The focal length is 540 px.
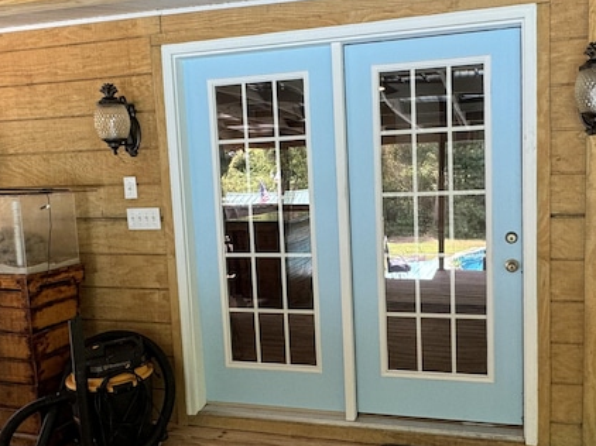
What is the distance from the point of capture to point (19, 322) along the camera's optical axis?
8.89 feet

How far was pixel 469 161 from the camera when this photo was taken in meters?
2.40

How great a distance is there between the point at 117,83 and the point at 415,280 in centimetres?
182

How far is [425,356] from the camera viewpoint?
8.47ft

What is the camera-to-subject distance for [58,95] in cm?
304

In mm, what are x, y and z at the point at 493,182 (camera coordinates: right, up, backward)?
(875, 180, -2358)

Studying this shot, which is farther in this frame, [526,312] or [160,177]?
[160,177]

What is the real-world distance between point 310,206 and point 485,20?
3.82 feet

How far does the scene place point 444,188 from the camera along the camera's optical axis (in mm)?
2461

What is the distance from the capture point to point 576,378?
226 cm

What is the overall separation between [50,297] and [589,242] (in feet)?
8.29

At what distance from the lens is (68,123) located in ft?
10.00

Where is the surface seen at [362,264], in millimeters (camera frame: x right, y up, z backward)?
(318, -205, -2642)

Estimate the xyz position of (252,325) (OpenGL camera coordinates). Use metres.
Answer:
(-0.24, -0.54, -2.91)

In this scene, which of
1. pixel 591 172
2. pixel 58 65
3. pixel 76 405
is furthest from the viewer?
pixel 58 65

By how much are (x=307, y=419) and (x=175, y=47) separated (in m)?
1.98

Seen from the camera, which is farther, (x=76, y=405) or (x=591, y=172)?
(x=76, y=405)

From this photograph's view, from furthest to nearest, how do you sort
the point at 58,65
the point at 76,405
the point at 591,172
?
the point at 58,65, the point at 76,405, the point at 591,172

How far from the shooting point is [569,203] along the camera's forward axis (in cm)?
221

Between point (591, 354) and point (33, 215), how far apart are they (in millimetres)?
2694

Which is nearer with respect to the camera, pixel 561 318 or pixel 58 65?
pixel 561 318

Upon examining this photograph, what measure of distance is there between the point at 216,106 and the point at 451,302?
5.01 ft

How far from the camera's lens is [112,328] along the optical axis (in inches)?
122
